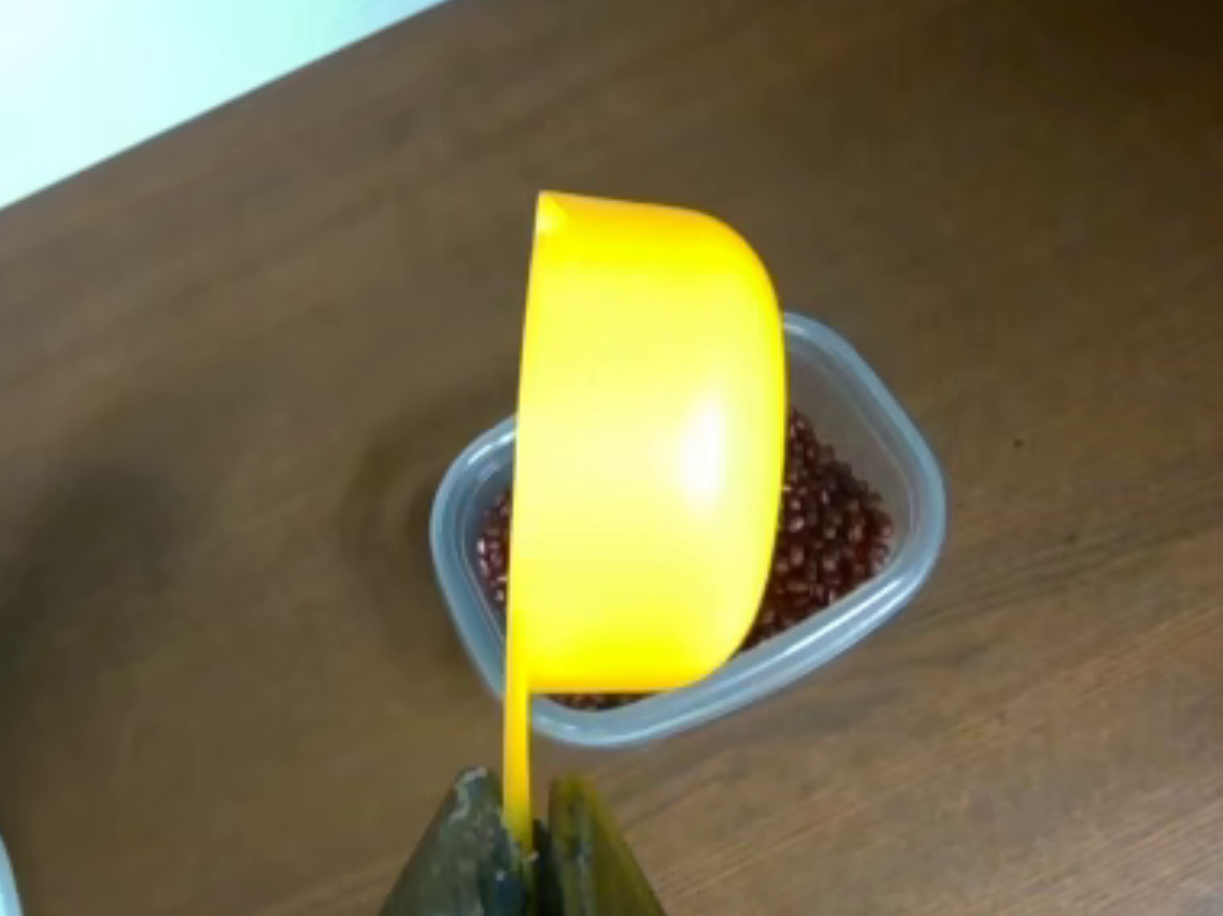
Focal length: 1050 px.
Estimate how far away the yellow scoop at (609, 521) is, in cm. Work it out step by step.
Physical span ≈ 2.6 cm
Edge pixels: (515, 516), (773, 530)
Span in pixels = √((773 − 515)² + (530 − 516)²) = 258 px
Depth = focal length × physical span ÷ span in pixels = 1050 × 2.6 ÷ 258 = 10.6 cm
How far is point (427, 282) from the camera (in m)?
0.490
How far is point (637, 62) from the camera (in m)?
0.531
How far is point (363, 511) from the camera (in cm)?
44.4
